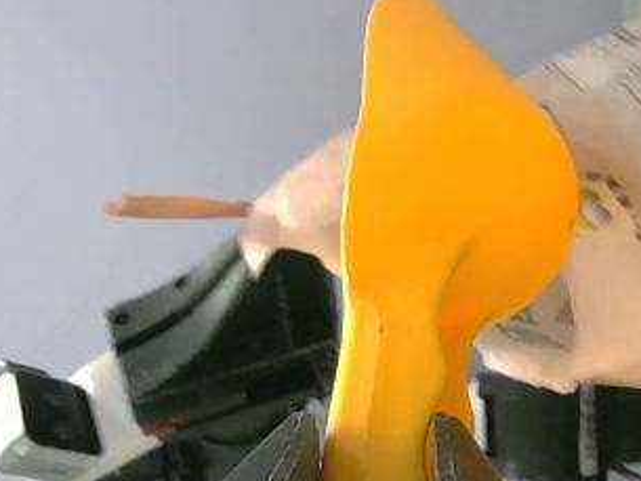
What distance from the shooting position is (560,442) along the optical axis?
476 mm

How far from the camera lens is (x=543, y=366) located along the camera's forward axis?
0.27 meters

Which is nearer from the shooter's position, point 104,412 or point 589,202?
point 589,202

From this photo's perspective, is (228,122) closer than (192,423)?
No

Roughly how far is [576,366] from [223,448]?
0.22 meters

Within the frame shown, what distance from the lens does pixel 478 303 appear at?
0.528ft

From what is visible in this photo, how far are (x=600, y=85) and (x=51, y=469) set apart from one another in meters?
0.28

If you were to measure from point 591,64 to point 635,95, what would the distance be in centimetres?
3.1

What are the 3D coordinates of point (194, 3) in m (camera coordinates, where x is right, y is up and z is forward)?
(-0.110, 0.210, 0.775)

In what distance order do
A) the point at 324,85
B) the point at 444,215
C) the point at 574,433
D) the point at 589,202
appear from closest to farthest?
the point at 444,215 → the point at 589,202 → the point at 574,433 → the point at 324,85

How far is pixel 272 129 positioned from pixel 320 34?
0.10 meters

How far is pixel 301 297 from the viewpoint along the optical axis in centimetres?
37.8

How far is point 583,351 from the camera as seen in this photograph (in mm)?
258

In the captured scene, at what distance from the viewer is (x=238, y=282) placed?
0.37m

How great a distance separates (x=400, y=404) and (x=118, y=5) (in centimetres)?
71.0

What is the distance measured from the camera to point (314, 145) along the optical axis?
30.99 inches

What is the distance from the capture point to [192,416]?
14.79 inches

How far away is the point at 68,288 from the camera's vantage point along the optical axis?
0.82 metres

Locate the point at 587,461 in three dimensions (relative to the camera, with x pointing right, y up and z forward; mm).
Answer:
(162, -134, 478)

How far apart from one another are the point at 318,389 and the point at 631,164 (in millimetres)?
207

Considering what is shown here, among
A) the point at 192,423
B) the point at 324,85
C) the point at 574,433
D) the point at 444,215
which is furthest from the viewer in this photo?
the point at 324,85

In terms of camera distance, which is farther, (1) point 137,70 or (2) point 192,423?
(1) point 137,70

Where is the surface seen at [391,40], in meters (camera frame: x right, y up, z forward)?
(0.016, 0.044, 0.187)
